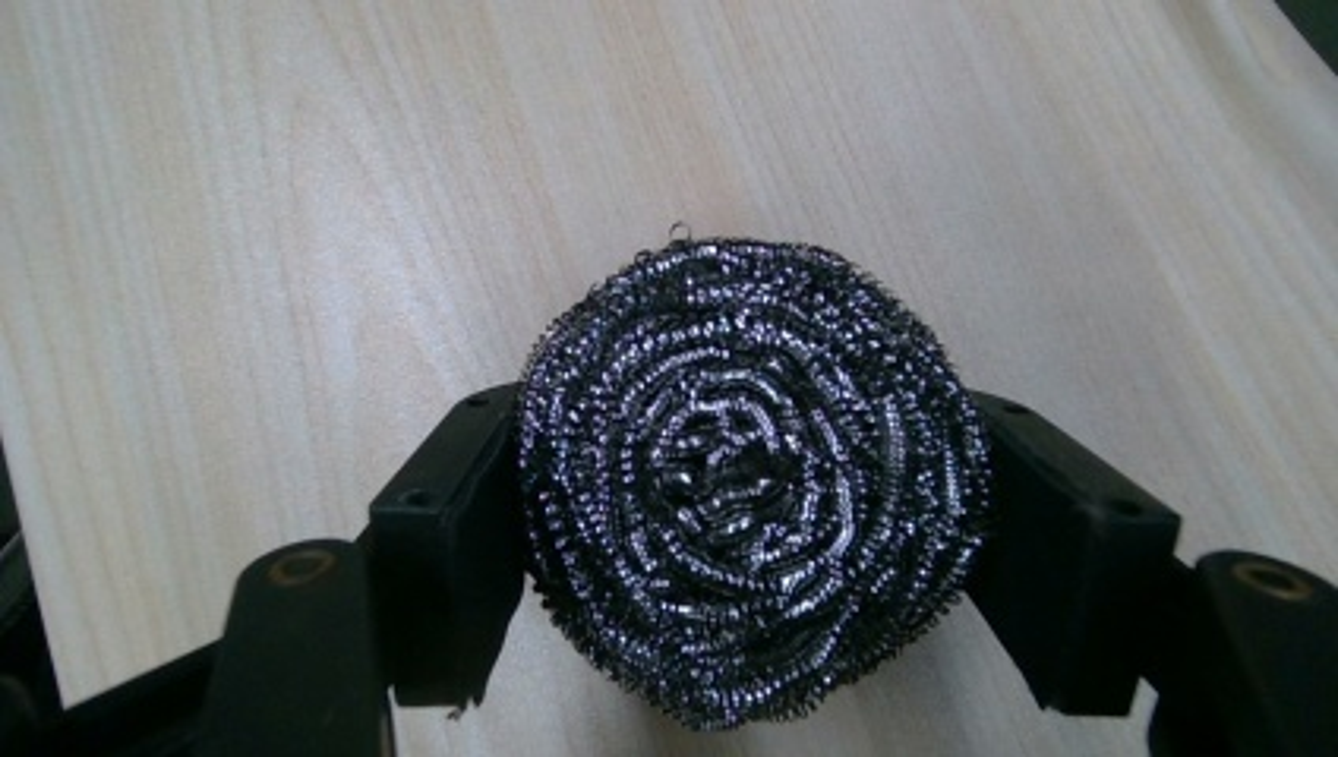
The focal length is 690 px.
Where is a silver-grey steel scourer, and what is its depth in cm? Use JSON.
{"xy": [755, 471], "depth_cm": 7.5}
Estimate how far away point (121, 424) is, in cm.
12.1
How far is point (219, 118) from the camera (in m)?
0.128
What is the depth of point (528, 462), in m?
0.079
